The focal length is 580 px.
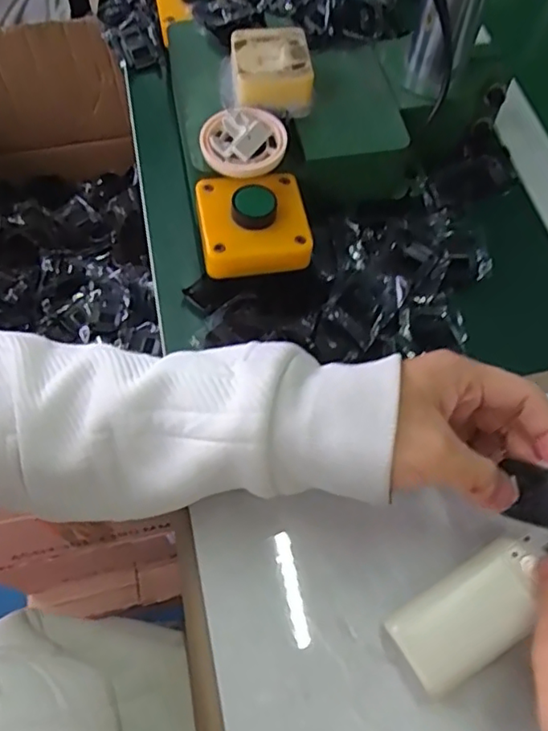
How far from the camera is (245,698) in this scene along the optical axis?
296 millimetres

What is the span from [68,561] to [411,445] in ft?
2.14

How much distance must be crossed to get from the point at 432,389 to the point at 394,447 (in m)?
0.04

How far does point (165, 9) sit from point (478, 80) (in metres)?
0.25

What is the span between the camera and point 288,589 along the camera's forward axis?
12.13 inches

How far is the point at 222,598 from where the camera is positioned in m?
0.31

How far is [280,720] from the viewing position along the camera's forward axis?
291 mm

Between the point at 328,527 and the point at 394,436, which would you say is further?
the point at 328,527

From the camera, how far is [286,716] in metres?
0.29

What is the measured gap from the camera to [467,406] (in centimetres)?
28.3

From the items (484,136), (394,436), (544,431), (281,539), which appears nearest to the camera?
(394,436)

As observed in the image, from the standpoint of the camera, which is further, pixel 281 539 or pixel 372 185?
pixel 372 185

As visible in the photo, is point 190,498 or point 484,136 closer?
point 190,498

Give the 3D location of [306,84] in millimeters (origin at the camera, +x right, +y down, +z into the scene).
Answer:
(22, -191, 397)

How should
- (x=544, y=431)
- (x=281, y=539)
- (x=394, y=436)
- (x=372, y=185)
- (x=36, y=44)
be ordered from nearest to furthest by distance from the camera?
(x=394, y=436), (x=544, y=431), (x=281, y=539), (x=372, y=185), (x=36, y=44)

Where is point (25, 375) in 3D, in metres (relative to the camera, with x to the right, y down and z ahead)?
(-0.125, 0.005, 0.294)

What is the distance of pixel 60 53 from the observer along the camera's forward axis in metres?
0.59

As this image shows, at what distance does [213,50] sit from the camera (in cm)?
44.3

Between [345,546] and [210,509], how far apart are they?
0.08 m

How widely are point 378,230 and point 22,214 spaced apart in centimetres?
47.4

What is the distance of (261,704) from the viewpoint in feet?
0.97

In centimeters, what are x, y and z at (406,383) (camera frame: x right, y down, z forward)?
(6.0, 0.8, 26.5)

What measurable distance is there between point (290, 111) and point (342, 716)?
1.220 ft
